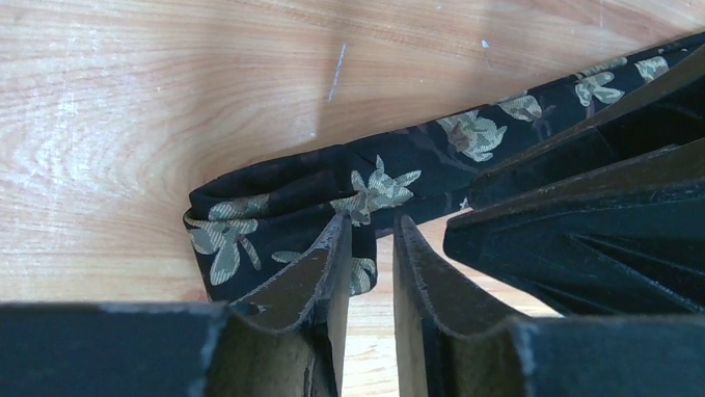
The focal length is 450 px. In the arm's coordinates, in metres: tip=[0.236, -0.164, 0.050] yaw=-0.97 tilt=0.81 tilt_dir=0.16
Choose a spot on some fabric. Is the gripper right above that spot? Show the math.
Fabric: pixel (260, 213)
Going straight down, the gripper lands at: (346, 206)
Gap right in the picture ≈ -0.032 m
Gap up in the picture ≈ 0.000 m
Picture right, in the arm's axes = (cos(yaw), sin(yaw)) = (cos(-0.97), sin(-0.97)) = (0.565, -0.825)
Picture up, in the arm's axes = (-sin(yaw), cos(yaw)) = (0.825, 0.565)
Move = gap right × picture right + gap up × picture up = -0.032 × (0.565, -0.825) + 0.000 × (0.825, 0.565) = (-0.018, 0.026) m
Target = tip + move = (0.236, -0.164) + (-0.018, 0.026) = (0.218, -0.138) m
Distance to move = √((-0.018)² + 0.026²) = 0.032 m
Lined up (within 0.02 m)? 0.032 ≥ 0.02, so no
